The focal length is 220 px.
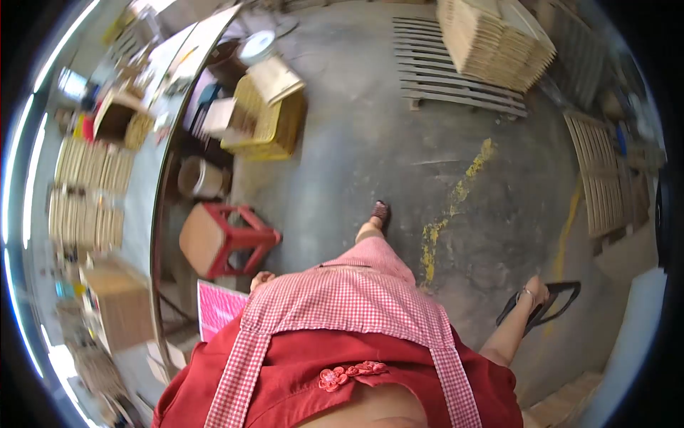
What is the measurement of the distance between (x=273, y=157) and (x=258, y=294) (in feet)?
4.11

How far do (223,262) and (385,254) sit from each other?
80.2 centimetres

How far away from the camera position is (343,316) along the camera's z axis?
0.21 metres

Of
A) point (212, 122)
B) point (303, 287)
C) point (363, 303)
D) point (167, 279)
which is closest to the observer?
point (363, 303)

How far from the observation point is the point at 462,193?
3.956 ft

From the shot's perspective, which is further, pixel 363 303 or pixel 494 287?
pixel 494 287

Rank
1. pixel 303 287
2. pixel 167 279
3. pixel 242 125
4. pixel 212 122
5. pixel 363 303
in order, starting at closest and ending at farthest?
pixel 363 303
pixel 303 287
pixel 212 122
pixel 242 125
pixel 167 279

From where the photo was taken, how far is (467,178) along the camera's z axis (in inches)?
47.35

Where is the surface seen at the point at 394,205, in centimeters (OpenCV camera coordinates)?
(33.3, -7.3, 126.2)

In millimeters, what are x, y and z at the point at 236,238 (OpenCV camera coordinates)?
(-491, 101, 978)

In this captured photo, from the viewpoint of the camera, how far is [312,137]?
1.37 m

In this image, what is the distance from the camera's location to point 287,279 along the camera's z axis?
26.8 centimetres

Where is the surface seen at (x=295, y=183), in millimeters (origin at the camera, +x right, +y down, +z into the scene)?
(-271, -218, 1384)

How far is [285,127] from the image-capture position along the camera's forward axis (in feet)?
4.36

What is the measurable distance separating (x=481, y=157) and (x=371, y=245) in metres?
1.09

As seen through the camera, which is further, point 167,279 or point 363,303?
point 167,279

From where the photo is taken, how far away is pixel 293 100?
133.9 cm

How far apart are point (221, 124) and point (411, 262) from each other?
4.273ft

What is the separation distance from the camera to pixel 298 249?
4.597 ft

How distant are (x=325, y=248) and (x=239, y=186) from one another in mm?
738

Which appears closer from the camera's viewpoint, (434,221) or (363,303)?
(363,303)

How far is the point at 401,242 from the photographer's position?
4.094 feet

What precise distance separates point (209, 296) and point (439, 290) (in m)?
1.31
